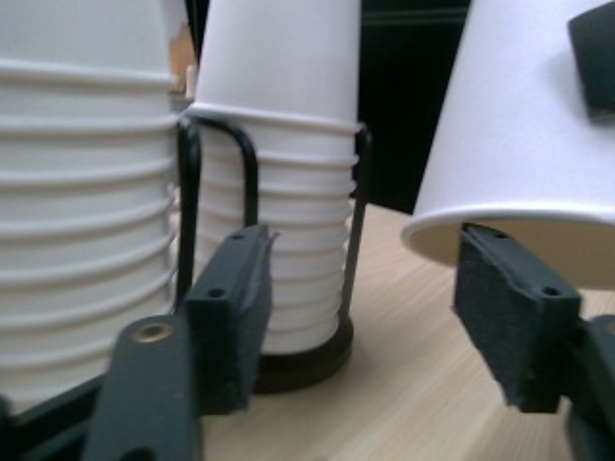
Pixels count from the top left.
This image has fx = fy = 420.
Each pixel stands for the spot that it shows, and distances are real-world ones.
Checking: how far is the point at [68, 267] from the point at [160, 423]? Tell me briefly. About 0.10 m.
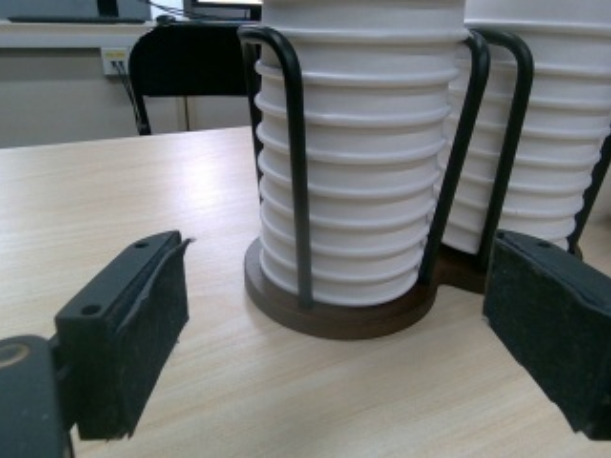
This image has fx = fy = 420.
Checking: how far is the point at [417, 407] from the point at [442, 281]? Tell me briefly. About 0.09 m.
